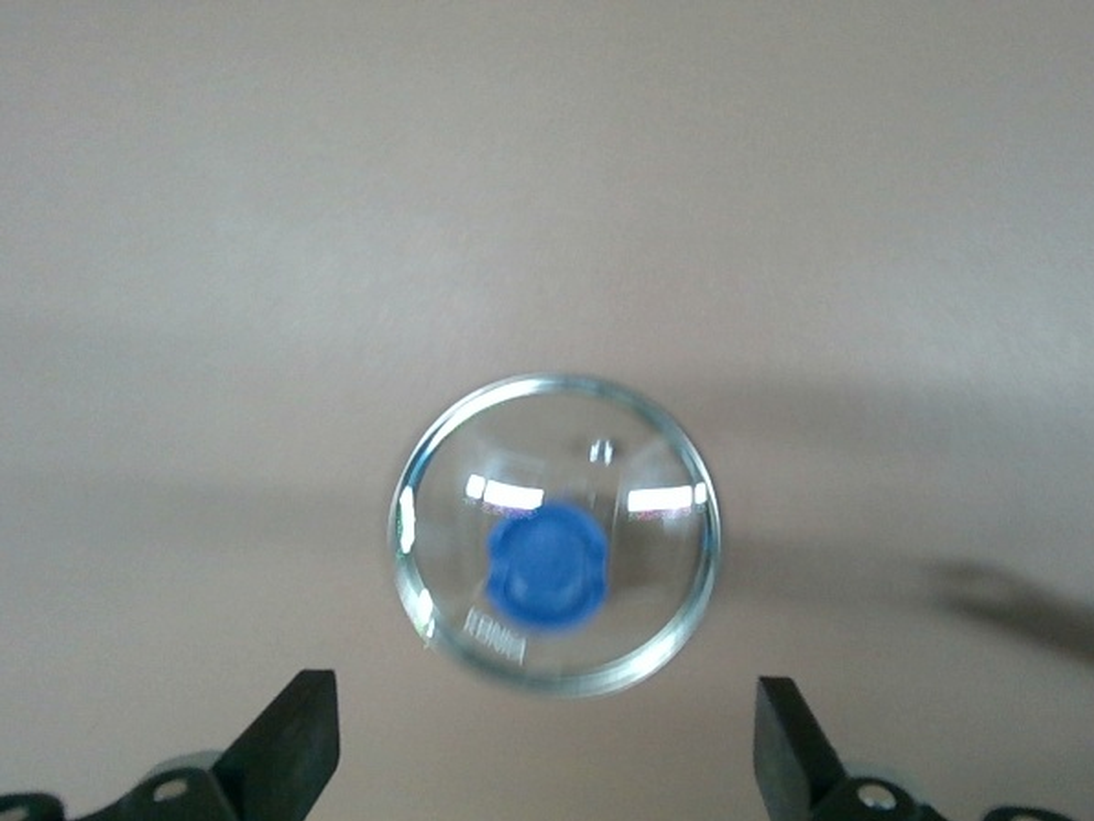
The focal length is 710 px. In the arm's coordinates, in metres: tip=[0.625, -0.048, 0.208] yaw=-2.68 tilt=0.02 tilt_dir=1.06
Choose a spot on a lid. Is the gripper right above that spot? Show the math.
Lid: pixel (556, 523)
Going straight down, the gripper lands at: (574, 551)
Error right in the image ≈ -0.008 m
Error up in the image ≈ 0.013 m
Image right, in the arm's axes = (cos(yaw), sin(yaw)) = (cos(-2.68), sin(-2.68)) = (-0.895, -0.445)
Image up, in the arm's axes = (-sin(yaw), cos(yaw)) = (0.445, -0.895)
Move = error right × image right + error up × image up = -0.008 × (-0.895, -0.445) + 0.013 × (0.445, -0.895) = (0.013, -0.008) m
New position = tip + move = (0.625, -0.048) + (0.013, -0.008) = (0.638, -0.056) m
Distance to move = √(0.013² + (-0.008)²) = 0.015 m
Lined up (within 0.02 m)? 0.015 < 0.02, so yes
